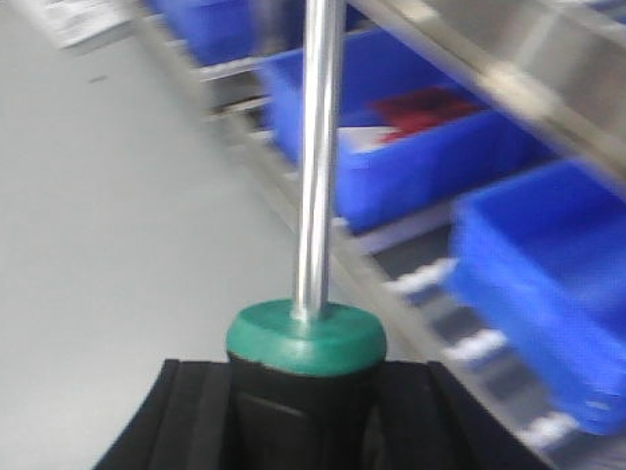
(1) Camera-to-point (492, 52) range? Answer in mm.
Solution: 540
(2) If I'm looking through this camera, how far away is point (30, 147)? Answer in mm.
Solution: 1817
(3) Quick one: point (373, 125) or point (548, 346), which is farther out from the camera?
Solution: point (373, 125)
